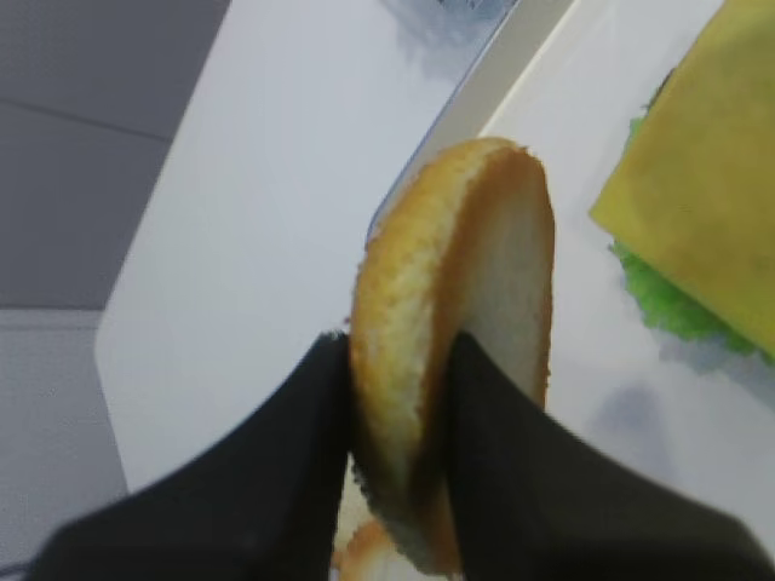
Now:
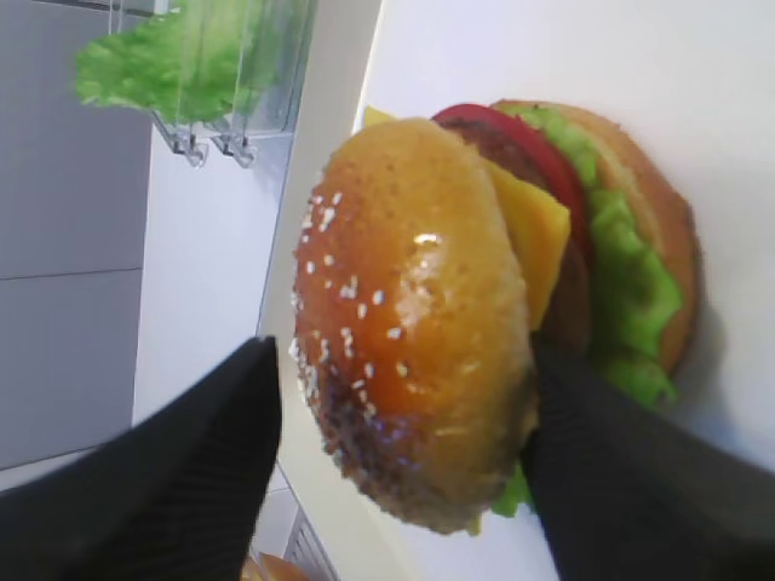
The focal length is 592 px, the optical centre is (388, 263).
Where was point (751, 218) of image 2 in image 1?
out of view
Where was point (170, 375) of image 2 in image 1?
[196, 229]
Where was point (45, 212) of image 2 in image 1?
[45, 38]
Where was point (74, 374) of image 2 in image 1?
[17, 220]
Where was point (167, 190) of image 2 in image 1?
[251, 43]
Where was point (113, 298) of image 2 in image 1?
[82, 152]
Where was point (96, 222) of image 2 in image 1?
[93, 65]
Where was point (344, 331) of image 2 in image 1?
out of view
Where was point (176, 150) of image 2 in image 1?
out of view
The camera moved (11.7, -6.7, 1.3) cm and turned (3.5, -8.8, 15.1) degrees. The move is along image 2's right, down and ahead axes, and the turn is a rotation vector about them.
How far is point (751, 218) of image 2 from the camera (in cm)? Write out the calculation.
Same point in image 1: out of view, so can't triangulate
Estimated depth ≈ 13.9 cm
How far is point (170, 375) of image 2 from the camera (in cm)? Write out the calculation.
Same point in image 1: (196, 229)
Lens distortion: small
Without the rotation = (196, 229) rotated by (-3.5, 8.8, -15.1) degrees = (294, 303)
Parallax in x = 294 - 170 = 124 px
Pixels from centre = 294 - 388 = -94 px
Depth = (focal length * move right - pixels from centre * move ahead) / parallax = (592 * 11.7 - (-94) * 1.3) / 124 = (6926.4 - (-122.2)) / 124 = 7048.6 / 124 = 56.8 cm
